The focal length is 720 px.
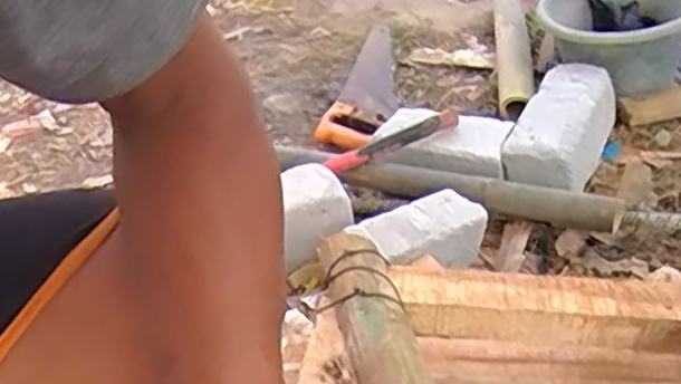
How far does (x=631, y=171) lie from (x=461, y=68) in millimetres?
454

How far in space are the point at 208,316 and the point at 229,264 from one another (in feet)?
0.083

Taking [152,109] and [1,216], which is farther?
[1,216]

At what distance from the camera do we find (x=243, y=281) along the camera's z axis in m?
0.328

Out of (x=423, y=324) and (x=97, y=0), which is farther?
(x=423, y=324)

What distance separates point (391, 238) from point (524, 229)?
0.208 m

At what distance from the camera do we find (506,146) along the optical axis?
1022 mm

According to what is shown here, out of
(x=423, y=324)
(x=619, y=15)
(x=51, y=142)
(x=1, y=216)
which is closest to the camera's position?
(x=1, y=216)

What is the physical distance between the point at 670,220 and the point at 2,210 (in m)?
0.804

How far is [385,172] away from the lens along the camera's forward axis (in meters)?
1.053

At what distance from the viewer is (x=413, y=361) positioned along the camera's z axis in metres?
0.532

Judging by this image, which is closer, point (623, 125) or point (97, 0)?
point (97, 0)

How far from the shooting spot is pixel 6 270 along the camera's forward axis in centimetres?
43.5

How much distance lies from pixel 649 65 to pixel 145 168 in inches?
39.79

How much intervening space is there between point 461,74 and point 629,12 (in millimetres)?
312

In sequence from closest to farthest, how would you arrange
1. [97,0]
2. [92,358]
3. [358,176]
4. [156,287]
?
[97,0] → [156,287] → [92,358] → [358,176]

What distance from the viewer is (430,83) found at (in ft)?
4.485

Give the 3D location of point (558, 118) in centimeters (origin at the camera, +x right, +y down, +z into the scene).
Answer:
(31.0, -10.4, 101.9)

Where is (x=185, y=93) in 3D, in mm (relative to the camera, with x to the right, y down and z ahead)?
(-77, -49, 359)

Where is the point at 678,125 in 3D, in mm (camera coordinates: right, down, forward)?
(533, -105, 1131)

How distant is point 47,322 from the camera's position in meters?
0.397

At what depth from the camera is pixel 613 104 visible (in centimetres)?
116.2

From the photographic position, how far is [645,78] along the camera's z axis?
1164 millimetres
